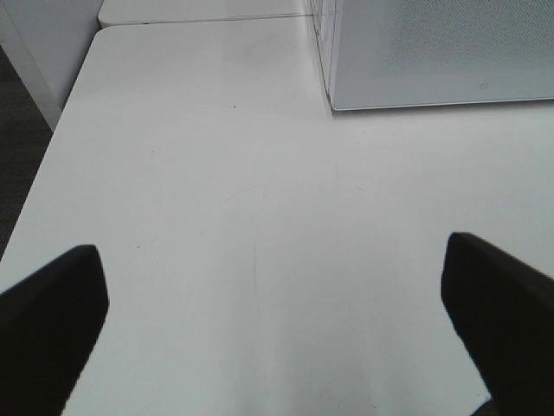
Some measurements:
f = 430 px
**Question:** How should I move — left/right, up/down — so the gripper aims at the microwave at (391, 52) in centimeters?
**Answer:** right: 13.1 cm and up: 4.5 cm

**Question:** How much does the wrist need to advance for the fingertips to be even with the microwave in centimeters?
**Answer:** 38.2 cm

